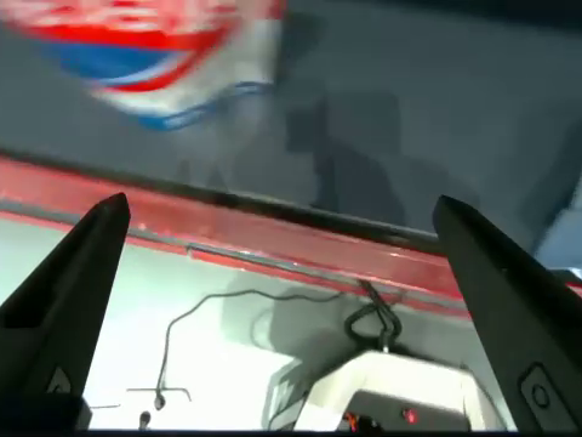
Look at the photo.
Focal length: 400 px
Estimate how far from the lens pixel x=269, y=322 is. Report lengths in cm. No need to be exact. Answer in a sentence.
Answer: The camera is separated from pixel x=269, y=322 by 106 centimetres.
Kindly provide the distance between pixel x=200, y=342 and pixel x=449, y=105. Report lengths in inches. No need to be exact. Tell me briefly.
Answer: Straight-line distance, pixel x=200, y=342 to pixel x=449, y=105: 38 inches.
